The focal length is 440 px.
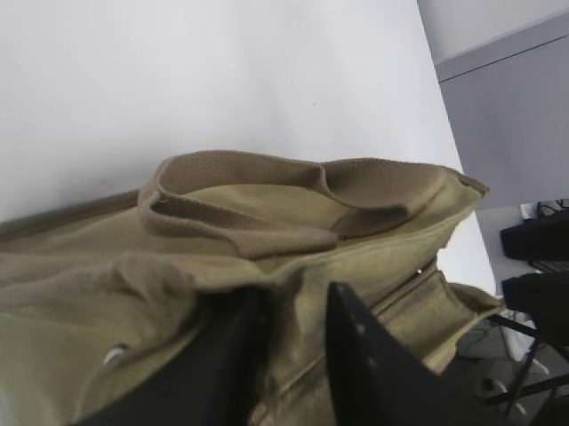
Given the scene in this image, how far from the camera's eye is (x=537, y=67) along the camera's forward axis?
1.021 m

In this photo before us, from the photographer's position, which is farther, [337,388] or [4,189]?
[4,189]

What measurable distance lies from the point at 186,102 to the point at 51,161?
0.118m

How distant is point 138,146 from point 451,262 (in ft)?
1.393

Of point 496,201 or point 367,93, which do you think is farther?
point 496,201

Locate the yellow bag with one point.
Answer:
[266,204]

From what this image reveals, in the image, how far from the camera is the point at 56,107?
0.988ft

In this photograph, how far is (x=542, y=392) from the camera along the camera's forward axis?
158.8cm

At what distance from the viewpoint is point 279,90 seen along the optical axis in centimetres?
44.2

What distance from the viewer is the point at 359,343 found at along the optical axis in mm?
86

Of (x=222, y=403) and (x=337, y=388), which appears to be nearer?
(x=222, y=403)

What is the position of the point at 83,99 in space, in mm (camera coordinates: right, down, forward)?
(-143, -70, 313)

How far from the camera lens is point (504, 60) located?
106.8 cm

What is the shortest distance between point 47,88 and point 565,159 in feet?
3.593

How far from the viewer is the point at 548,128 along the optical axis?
1.036 m

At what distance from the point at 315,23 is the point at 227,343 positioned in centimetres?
46.6

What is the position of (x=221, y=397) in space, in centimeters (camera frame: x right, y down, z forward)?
(-1.0, 3.2, 7.1)

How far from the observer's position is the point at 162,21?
1.192 feet
